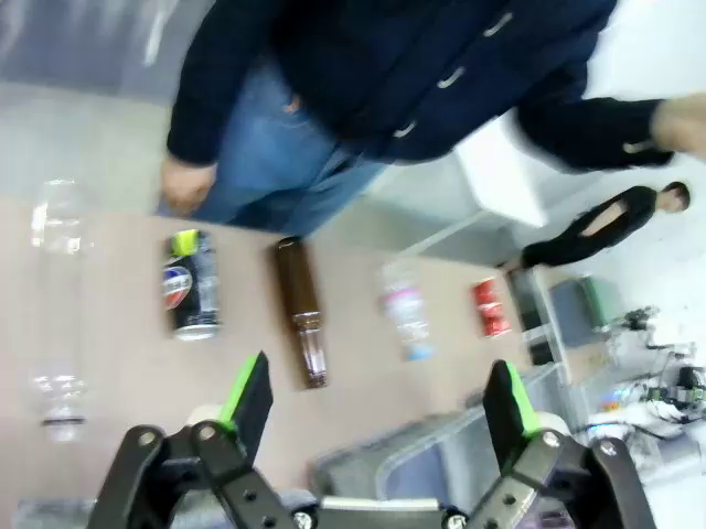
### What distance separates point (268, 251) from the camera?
54.3 centimeters

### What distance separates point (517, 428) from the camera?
10.2 centimeters

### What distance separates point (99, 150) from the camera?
133.1 centimeters

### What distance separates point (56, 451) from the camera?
27.3 centimeters

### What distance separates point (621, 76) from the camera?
170.1 centimeters

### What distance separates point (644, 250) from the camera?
257.1 centimeters

